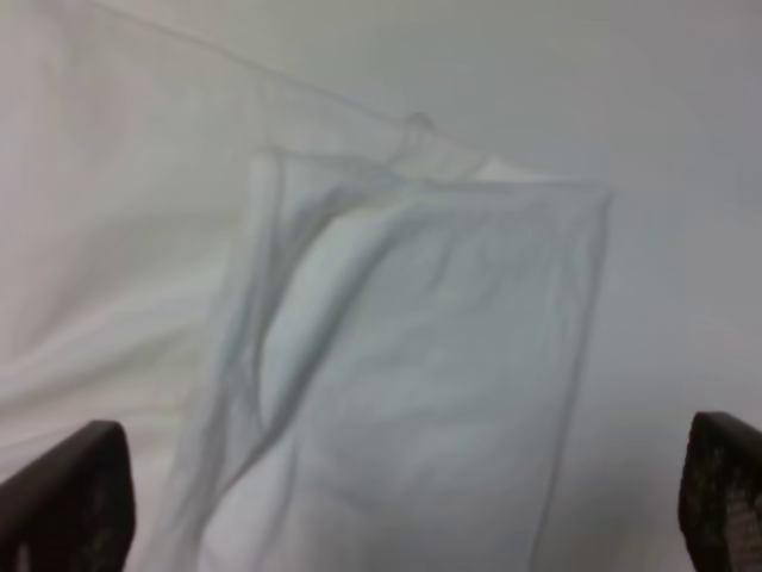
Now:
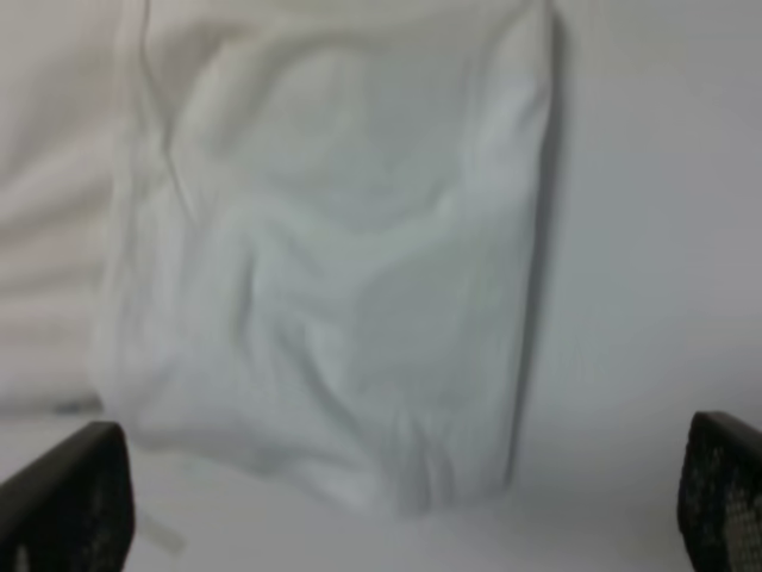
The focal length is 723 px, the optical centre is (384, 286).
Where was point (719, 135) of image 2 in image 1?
[715, 329]
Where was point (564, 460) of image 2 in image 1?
out of view
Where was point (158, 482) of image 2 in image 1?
out of view
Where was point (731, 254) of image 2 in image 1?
hidden
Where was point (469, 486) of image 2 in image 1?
out of view
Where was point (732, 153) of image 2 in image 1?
[725, 346]
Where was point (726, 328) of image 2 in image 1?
hidden
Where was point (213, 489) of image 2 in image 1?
out of view
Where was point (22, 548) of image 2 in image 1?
on the gripper
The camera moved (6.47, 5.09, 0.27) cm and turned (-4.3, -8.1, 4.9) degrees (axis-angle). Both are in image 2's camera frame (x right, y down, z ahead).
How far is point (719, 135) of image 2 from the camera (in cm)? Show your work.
In image 1: (715, 329)
Lens distortion: small
Corrected for the turn = (715, 329) rotated by (4.3, 8.1, -4.9) degrees = (848, 241)
Shift in x = 848 - 719 = 129 px
Pixels from centre = 848 - 384 = 464 px
Depth = (focal length * move right - pixels from centre * move ahead) / shift = (723 * 6.47 - 464 * 0.27) / 129 = (4677.81 - 125.28) / 129 = 4552.53 / 129 = 35.3 cm
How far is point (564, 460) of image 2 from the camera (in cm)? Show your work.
In image 1: out of view, so can't triangulate
Depth by eye ≈ 36.9 cm
